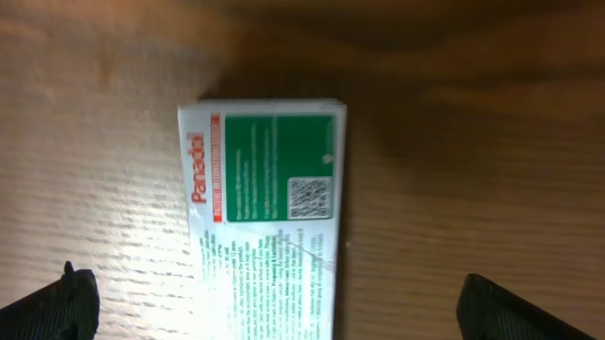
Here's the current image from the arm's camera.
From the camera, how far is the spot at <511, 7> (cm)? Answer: I'd say 13.4 cm.
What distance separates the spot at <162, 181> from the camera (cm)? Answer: I'd estimate 13.8 cm.
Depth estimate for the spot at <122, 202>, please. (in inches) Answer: Roughly 5.5 in.
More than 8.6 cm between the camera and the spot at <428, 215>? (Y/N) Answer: Y
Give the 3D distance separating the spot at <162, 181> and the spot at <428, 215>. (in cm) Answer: Just about 10.6 cm.
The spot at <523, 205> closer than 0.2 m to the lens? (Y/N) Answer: Y
